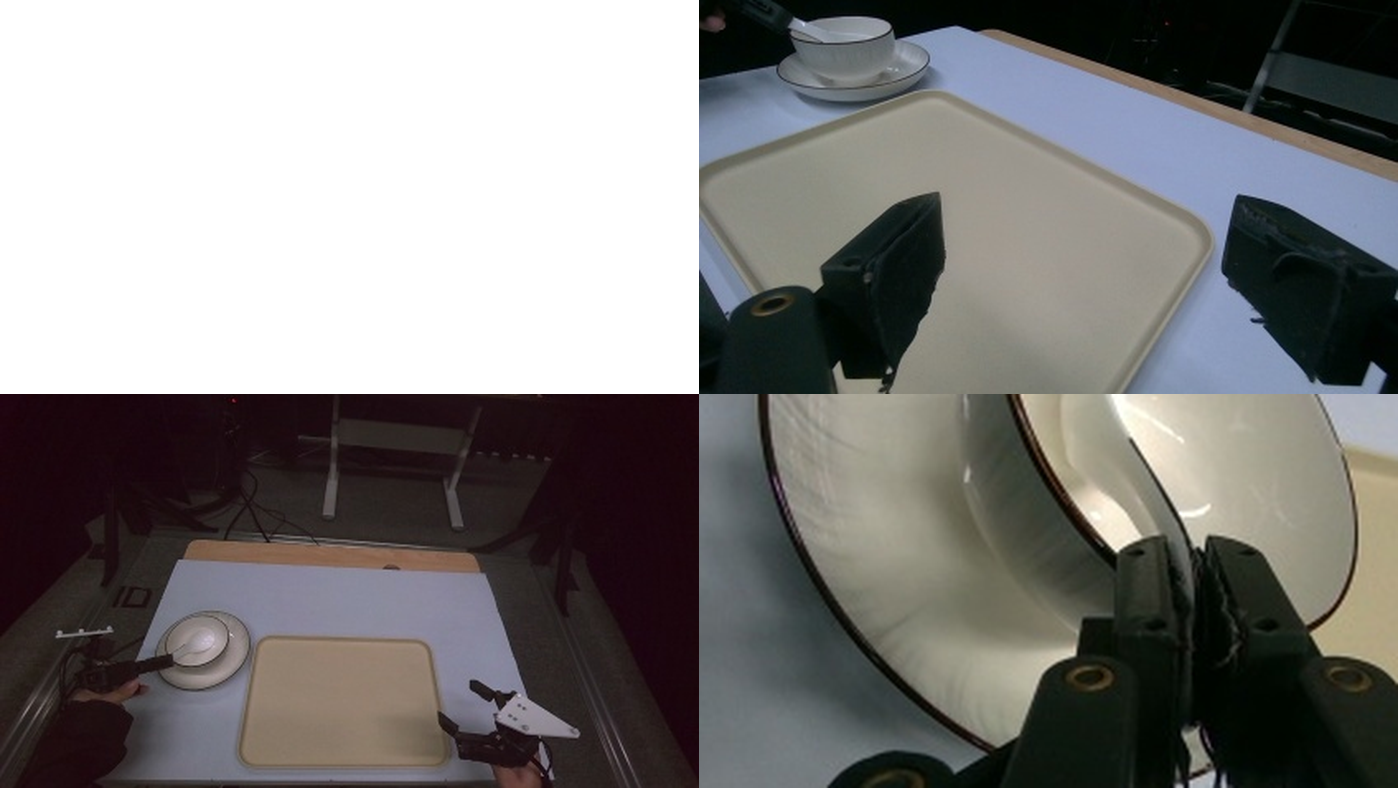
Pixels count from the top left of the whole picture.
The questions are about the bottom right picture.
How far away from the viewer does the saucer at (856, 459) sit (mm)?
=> 151
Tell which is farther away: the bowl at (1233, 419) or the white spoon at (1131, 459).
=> bowl
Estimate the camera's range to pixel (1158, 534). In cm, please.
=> 11.8
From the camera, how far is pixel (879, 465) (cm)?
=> 15.7
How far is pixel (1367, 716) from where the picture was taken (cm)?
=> 6.1
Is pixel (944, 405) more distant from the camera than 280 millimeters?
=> no
